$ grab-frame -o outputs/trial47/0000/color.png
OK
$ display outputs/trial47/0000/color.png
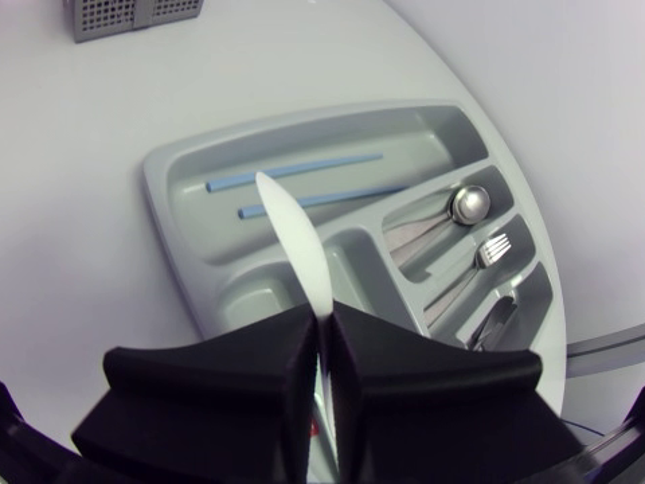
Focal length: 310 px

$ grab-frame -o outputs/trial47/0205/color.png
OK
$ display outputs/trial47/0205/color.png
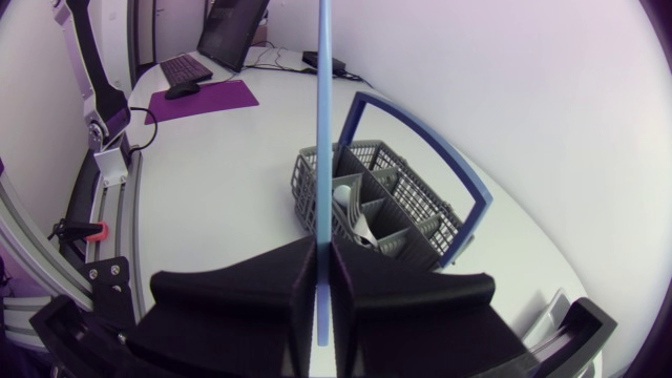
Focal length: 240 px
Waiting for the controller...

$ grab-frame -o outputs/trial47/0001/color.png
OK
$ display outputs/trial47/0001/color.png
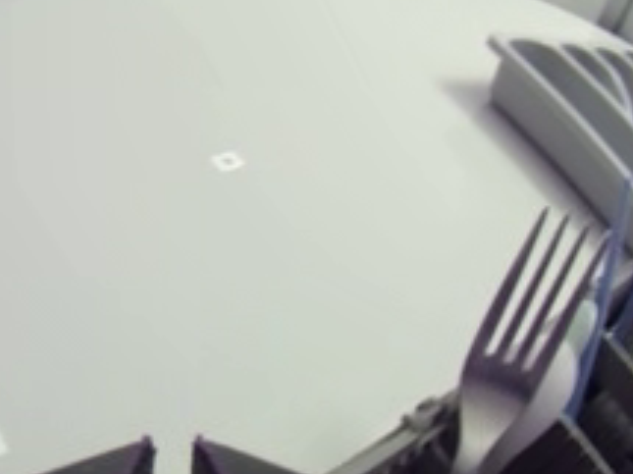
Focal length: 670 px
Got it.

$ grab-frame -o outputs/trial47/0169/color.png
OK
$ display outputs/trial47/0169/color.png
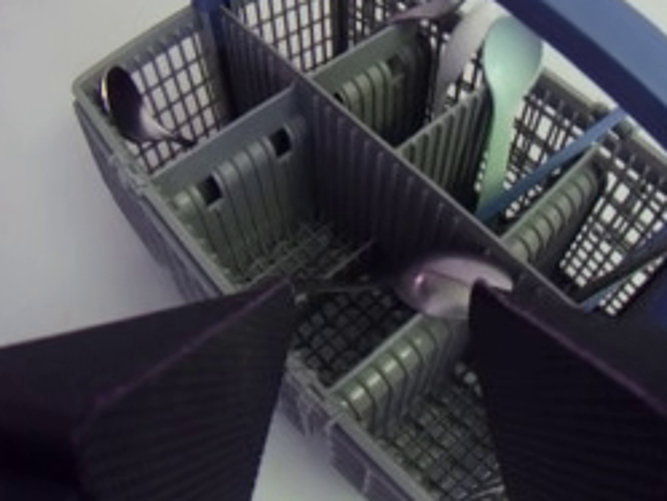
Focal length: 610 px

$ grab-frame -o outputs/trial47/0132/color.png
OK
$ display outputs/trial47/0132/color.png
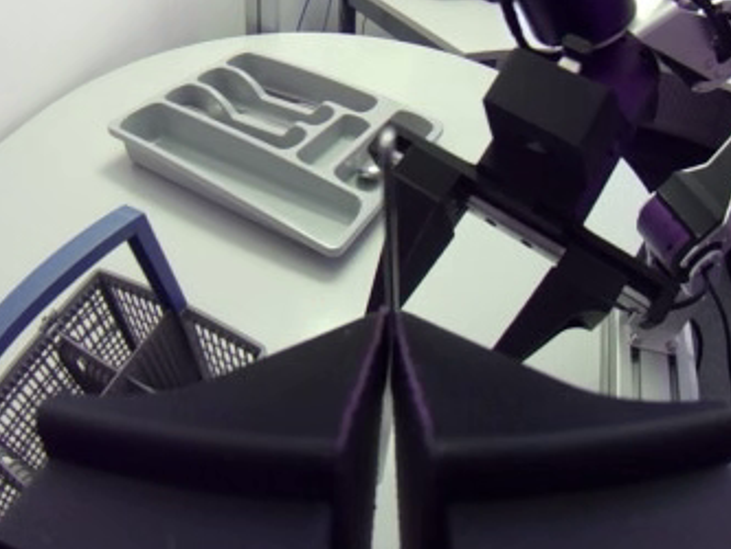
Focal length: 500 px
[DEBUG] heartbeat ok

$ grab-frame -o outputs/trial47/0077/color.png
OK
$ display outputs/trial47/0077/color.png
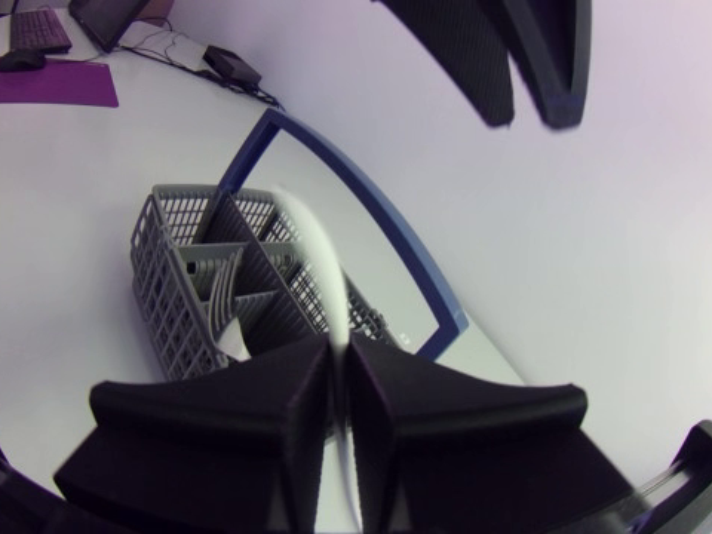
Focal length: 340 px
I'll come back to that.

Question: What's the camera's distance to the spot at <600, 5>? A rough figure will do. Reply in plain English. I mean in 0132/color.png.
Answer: Around 17 cm.

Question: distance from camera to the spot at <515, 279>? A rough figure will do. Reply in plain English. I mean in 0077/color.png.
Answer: Estimated at 66 cm.

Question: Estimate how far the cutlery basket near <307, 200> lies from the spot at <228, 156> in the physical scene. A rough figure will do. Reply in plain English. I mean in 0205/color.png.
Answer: Estimated: 24 cm.

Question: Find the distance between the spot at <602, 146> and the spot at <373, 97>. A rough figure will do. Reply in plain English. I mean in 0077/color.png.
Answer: Around 57 cm.

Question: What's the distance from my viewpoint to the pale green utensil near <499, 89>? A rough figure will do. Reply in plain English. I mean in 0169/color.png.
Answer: Looks like 23 cm.

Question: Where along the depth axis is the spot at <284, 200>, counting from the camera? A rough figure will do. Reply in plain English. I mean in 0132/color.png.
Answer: It's about 57 cm away.

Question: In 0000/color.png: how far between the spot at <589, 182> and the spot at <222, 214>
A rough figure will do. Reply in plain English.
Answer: They're about 66 cm apart.

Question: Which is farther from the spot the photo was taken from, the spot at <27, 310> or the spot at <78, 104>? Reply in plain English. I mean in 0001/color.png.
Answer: The spot at <78, 104> is the farther one.

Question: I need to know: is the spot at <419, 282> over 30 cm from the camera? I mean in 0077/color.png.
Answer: no

